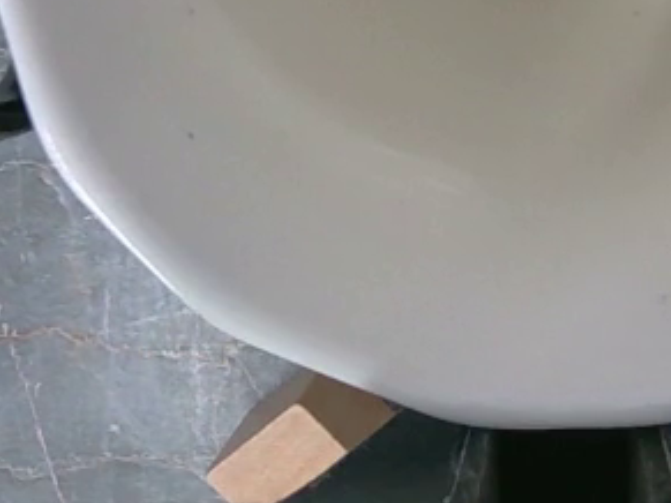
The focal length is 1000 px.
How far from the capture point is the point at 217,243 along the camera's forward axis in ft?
0.286

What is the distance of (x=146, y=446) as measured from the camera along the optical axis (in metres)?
0.227

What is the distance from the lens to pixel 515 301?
94mm

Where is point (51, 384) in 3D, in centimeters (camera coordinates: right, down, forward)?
(-5.6, 2.7, 22.7)

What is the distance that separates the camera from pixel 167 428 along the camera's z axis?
224mm

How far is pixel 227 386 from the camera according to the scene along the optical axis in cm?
21.8

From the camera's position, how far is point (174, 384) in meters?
0.220

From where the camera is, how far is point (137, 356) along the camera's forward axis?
22.0 centimetres

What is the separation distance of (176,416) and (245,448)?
3.5cm

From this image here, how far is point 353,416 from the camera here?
0.194 m

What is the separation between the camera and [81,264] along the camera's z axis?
216 millimetres

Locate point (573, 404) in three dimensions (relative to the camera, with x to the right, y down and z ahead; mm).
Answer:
(22, 14, 90)

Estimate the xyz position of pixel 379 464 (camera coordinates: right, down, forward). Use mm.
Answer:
(4, 19, 91)
